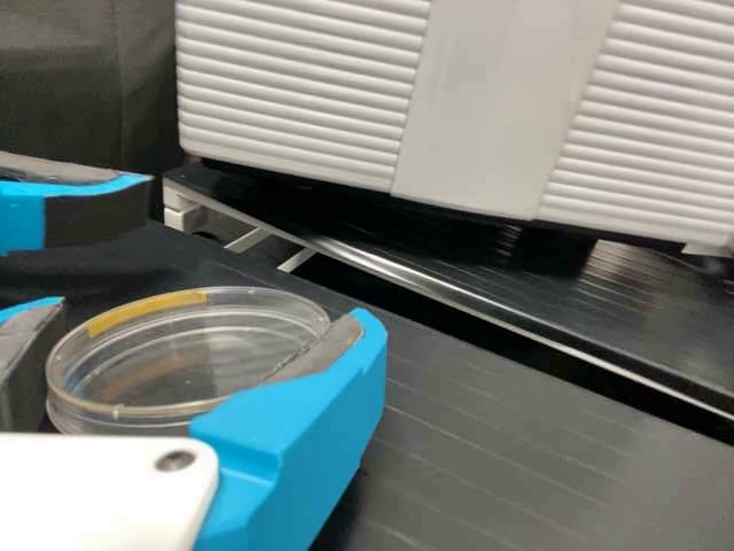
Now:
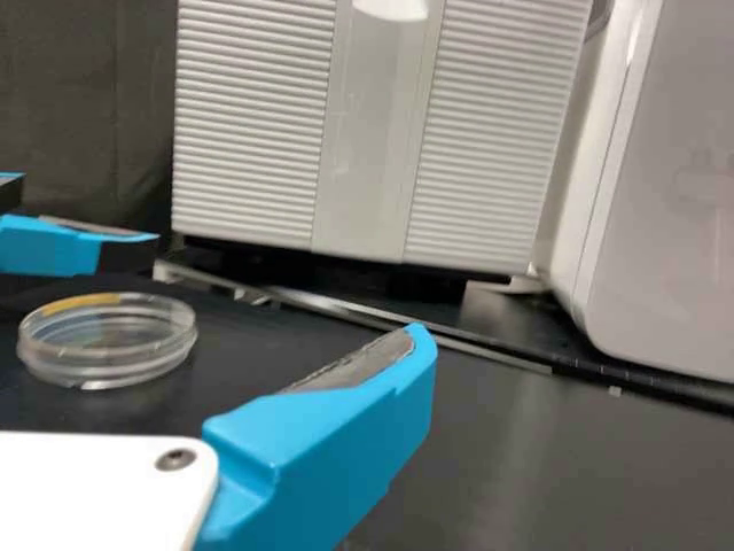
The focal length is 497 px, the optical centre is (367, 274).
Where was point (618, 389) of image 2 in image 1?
out of view
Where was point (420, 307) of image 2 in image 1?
[547, 287]
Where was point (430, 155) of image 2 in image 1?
[621, 44]
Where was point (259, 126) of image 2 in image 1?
out of view
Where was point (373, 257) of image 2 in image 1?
[486, 211]
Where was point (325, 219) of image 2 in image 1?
[417, 149]
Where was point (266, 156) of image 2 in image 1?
[328, 34]
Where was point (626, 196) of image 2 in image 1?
out of view
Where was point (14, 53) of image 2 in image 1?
out of view
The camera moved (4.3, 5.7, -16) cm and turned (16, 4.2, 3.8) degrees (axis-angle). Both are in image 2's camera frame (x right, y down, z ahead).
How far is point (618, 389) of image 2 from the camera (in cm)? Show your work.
Same point in image 1: out of view, so can't triangulate
Depth ≈ 36.9 cm
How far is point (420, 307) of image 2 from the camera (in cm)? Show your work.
Same point in image 1: (547, 287)
Lens distortion: small
Corrected for the turn = (547, 287) rotated by (-16, -4.2, -3.8) degrees = (519, 417)
Parallax in y = 417 - 307 = 110 px
Pixels from centre = 417 - 274 = 143 px
Depth = (focal length · move down - pixels from centre · move ahead) / parallax = (497 · 5.7 - 143 · (-16)) / 110 = (2832.9 - (-2288)) / 110 = 5120.9 / 110 = 46.6 cm
